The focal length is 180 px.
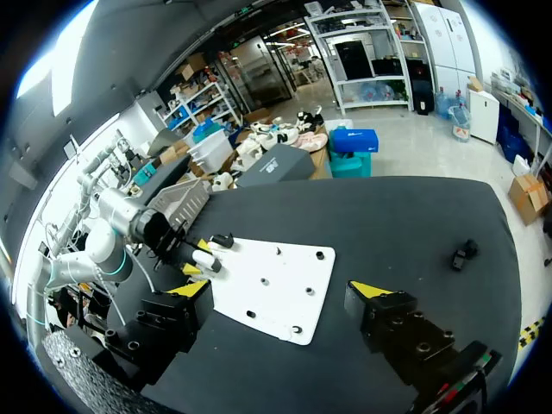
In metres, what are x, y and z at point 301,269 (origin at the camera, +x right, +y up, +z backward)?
(0.035, -0.085, -0.282)

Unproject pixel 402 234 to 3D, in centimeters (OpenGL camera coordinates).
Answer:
(20.2, -2.9, -25.0)

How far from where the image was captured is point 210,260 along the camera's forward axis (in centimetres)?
31.8

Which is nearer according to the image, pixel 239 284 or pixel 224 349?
pixel 224 349

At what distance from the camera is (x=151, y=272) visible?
0.464 metres

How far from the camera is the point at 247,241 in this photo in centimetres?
36.9

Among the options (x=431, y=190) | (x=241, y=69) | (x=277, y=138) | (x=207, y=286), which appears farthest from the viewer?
(x=241, y=69)

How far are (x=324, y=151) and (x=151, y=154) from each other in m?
3.974

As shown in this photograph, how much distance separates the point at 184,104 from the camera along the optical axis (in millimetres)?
3121

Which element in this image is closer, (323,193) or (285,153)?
(323,193)

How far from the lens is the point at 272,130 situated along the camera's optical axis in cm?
92.9

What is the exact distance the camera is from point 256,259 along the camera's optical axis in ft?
1.087

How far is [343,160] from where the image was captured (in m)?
1.175

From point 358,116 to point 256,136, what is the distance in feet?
6.666

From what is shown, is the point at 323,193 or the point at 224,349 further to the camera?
the point at 323,193

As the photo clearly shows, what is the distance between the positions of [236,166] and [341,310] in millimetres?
1150

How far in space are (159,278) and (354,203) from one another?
548 millimetres

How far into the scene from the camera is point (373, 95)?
2.117 m

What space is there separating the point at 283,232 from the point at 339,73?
9.737ft

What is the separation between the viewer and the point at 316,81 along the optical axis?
434.6 centimetres

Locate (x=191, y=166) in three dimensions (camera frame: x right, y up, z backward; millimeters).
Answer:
(-984, 557, -1817)

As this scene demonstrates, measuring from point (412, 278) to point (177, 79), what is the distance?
5.256 meters

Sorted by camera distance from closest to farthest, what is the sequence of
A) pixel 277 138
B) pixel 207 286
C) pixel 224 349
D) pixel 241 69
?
pixel 207 286, pixel 224 349, pixel 277 138, pixel 241 69
